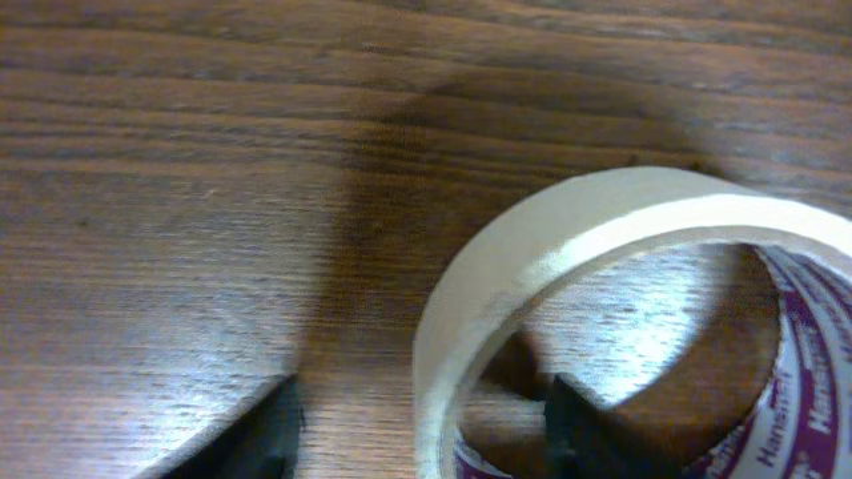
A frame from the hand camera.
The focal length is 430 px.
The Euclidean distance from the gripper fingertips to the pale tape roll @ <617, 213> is 2.3 inches.
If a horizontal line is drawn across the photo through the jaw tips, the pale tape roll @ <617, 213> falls above it.
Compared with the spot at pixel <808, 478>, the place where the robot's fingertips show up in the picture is higher.
